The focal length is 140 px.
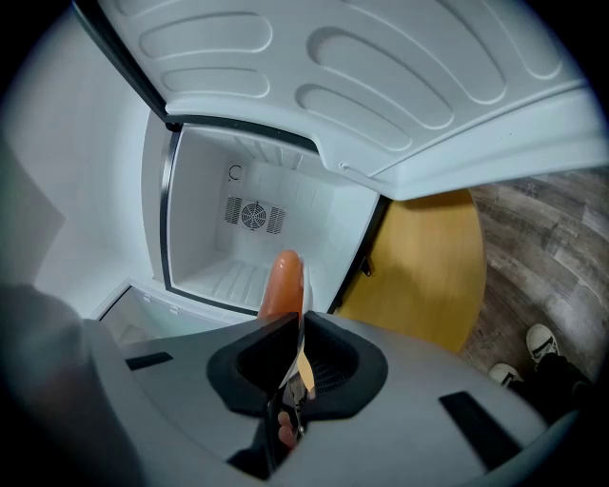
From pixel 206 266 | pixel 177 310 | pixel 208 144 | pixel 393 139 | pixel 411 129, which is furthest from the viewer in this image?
pixel 177 310

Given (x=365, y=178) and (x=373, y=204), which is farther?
(x=373, y=204)

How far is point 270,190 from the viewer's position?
43.6 centimetres

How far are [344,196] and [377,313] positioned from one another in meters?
0.311

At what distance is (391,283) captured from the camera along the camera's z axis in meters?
0.243

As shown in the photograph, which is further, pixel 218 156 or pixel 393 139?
pixel 218 156

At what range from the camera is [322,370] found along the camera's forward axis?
0.081m

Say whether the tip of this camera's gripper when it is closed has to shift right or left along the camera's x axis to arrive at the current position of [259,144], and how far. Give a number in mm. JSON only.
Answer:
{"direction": "left", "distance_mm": 75}

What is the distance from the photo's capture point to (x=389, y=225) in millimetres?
283

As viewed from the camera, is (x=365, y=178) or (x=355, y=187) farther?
(x=355, y=187)

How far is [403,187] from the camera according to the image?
0.566 ft

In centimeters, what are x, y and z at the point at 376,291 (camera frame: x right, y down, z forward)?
(15.3, 10.6, 27.5)

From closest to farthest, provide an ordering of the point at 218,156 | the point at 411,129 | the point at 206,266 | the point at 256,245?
the point at 411,129, the point at 218,156, the point at 206,266, the point at 256,245

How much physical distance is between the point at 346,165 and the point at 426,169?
0.329 feet

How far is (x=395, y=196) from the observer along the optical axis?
183 millimetres

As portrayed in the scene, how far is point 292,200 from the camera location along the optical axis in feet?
1.495

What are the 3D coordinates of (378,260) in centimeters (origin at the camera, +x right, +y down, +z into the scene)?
(16.4, 4.2, 29.5)

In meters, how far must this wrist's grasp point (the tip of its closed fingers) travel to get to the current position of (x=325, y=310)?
0.295

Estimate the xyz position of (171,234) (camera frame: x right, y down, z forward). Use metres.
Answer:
(-0.288, -0.015, 0.248)

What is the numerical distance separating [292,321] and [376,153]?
215 millimetres

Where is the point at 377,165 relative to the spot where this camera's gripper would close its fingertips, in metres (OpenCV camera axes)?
(0.104, -0.154, 0.059)

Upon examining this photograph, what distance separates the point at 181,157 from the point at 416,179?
39.8cm

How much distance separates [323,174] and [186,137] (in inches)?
12.58

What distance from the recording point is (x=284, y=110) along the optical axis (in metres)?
0.138

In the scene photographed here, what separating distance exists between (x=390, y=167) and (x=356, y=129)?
7.1cm

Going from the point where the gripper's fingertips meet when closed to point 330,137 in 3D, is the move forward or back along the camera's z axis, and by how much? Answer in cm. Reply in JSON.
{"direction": "forward", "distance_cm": 4.7}

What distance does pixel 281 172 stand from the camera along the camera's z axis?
1.375ft
